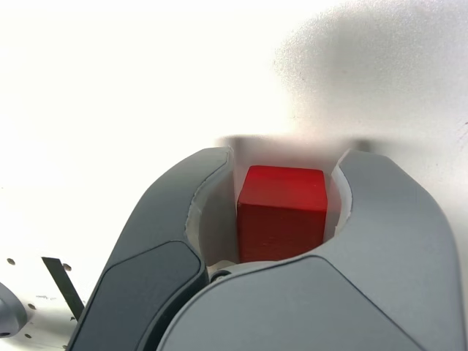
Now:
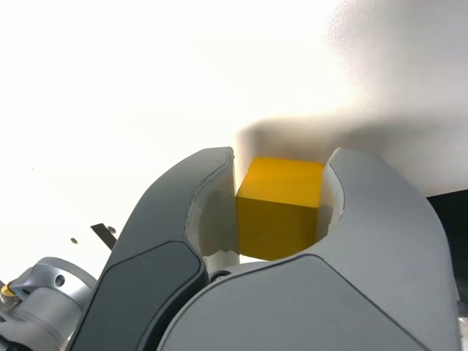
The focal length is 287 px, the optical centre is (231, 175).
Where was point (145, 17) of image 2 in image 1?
[200, 140]
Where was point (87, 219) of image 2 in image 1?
[41, 250]
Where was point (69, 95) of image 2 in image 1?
[84, 154]
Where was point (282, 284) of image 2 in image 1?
on the gripper
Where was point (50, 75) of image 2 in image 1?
[71, 131]
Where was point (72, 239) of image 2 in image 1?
[8, 259]
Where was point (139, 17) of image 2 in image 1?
[195, 137]
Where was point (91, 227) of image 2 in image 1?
[43, 257]
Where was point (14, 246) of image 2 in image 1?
out of view
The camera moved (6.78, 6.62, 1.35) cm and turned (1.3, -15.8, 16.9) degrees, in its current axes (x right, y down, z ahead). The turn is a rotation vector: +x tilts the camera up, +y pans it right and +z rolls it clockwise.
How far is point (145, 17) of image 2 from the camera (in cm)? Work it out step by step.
Match in image 1: (200, 140)
Lens distortion: small
Without the rotation = (200, 140) rotated by (-1.3, 15.8, -16.9) degrees = (271, 145)
Shift in y = 145 - 17 = 128 px
Pixels from centre = 145 - 175 = -30 px
Depth = (focal length * move down - pixels from centre * move ahead) / shift = (287 * 6.62 - (-30) * 1.35) / 128 = (1899.94 - (-40.5)) / 128 = 1940.44 / 128 = 15.2 cm
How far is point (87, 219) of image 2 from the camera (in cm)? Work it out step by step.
Match in image 1: (41, 250)
Lens distortion: small
Without the rotation = (41, 250) rotated by (-1.3, 15.8, -16.9) degrees = (164, 284)
Shift in x = 164 - 87 = 77 px
Pixels from centre = 164 - 231 = -67 px
Depth = (focal length * move right - pixels from centre * move ahead) / shift = (287 * 6.78 - (-67) * 1.35) / 77 = (1945.86 - (-90.45)) / 77 = 2036.31 / 77 = 26.4 cm
